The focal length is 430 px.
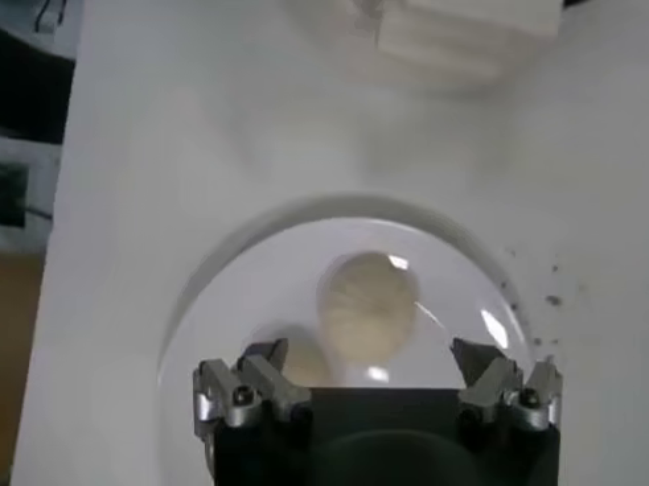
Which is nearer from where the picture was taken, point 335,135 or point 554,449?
point 554,449

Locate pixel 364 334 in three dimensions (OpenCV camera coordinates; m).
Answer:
(0.034, 0.077, 0.363)

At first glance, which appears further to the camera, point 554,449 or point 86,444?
point 86,444

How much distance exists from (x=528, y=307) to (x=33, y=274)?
1046mm

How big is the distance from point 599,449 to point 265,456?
378mm

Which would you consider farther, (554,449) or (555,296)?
(555,296)

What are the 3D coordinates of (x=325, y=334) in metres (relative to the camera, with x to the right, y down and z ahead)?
(0.002, 0.077, 0.361)

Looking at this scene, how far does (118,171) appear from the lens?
365mm

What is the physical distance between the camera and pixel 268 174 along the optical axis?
0.37 metres

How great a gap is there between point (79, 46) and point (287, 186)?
0.683ft

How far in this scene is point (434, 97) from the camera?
0.39 m

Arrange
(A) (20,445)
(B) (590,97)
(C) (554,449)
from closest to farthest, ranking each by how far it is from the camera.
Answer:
(C) (554,449), (A) (20,445), (B) (590,97)

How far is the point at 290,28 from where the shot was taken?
38.2 cm

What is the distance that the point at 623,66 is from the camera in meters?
0.40

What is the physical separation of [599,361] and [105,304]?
43.0 cm

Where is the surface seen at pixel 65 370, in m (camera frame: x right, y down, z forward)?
(-0.204, 0.101, 0.352)

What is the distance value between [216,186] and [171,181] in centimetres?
3.7

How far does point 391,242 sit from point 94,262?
24.1 cm

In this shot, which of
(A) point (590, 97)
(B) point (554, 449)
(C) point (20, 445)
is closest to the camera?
(B) point (554, 449)

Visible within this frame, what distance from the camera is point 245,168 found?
0.37m

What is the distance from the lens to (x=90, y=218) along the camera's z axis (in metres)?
0.36

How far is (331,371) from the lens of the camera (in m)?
0.36

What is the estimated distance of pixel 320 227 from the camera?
0.35 m
